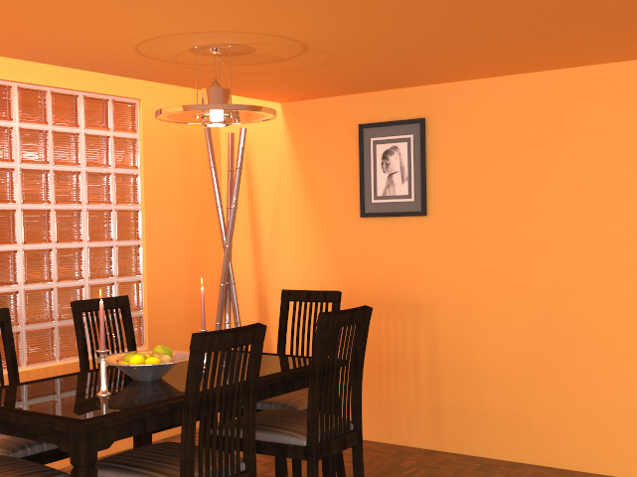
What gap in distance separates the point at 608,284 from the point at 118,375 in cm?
202

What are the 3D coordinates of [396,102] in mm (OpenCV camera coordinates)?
(369, -647, 4224)

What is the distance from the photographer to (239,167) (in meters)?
4.38

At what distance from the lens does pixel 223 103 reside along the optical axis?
297cm

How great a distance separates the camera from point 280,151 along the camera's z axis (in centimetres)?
463

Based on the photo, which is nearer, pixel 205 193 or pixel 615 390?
pixel 615 390

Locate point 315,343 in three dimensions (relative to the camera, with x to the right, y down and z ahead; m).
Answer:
(-0.01, 0.33, 2.76)

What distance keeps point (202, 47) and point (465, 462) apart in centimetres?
214

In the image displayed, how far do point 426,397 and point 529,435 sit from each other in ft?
1.70

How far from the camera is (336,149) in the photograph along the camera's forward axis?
443 centimetres

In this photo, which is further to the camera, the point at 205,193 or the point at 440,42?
the point at 205,193

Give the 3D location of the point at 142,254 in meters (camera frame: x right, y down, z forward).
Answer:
(-0.88, 0.08, 4.38)

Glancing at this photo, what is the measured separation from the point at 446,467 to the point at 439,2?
6.97 ft

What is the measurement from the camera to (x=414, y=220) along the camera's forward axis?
418cm

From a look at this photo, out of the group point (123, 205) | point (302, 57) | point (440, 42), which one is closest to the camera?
point (440, 42)

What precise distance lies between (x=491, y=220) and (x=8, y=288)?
213 centimetres

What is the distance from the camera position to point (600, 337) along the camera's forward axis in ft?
12.1

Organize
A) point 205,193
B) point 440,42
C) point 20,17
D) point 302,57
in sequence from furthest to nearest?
point 205,193 > point 302,57 > point 440,42 > point 20,17

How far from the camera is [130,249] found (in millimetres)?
4324

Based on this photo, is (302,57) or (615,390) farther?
(615,390)

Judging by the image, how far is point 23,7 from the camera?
2.53 meters

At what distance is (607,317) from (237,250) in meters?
2.02

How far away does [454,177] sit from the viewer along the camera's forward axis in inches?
160
